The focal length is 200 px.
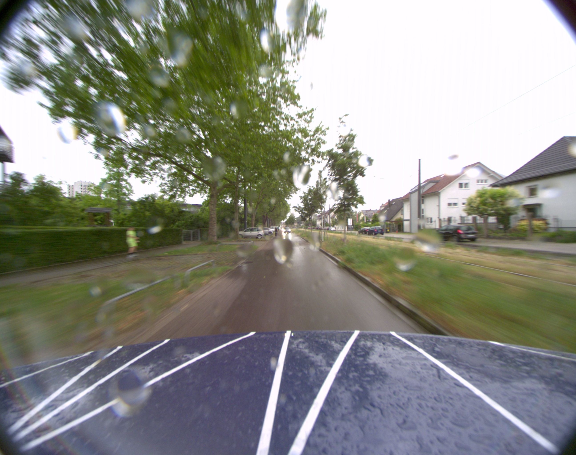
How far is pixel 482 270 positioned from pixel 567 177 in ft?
81.1

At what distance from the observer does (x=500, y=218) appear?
25102mm

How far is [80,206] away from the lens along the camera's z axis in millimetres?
24527

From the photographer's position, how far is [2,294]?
4971 millimetres

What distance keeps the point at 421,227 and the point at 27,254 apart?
44.2 m

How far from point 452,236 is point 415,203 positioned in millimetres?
20092

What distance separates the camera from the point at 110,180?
2656cm

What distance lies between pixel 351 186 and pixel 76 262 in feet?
43.0

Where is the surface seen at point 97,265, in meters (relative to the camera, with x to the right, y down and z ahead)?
(-9.39, 1.75, 9.89)

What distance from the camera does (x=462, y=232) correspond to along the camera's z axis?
18372 mm

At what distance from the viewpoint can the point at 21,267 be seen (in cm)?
724

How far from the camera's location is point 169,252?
39.3 ft

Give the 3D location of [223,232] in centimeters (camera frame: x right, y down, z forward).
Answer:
(-962, 34, 2937)

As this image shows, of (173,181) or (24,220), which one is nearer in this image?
(24,220)

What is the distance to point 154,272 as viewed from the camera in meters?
7.84

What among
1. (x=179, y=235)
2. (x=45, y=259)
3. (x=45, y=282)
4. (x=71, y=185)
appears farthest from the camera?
(x=71, y=185)

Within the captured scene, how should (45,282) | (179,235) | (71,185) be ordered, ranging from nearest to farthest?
1. (45,282)
2. (179,235)
3. (71,185)

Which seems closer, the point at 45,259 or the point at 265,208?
the point at 45,259

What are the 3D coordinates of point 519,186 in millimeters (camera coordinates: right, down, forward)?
(27503, -5152, 24179)

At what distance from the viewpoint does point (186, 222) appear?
22.8 m

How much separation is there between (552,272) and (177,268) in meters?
14.0

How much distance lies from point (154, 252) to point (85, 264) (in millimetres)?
3958

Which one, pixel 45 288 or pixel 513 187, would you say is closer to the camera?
pixel 45 288
